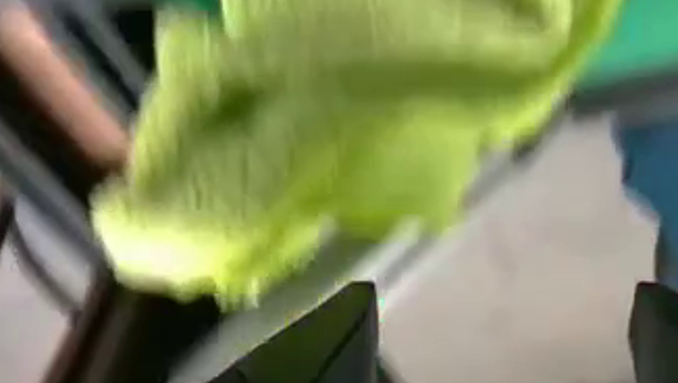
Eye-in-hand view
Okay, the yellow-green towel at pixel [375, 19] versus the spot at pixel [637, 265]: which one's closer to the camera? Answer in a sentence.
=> It's the yellow-green towel at pixel [375, 19].
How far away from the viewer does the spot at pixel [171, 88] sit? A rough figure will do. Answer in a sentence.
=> Its depth is about 5 in.
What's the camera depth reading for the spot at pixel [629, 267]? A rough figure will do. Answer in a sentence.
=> It's about 56 in away.
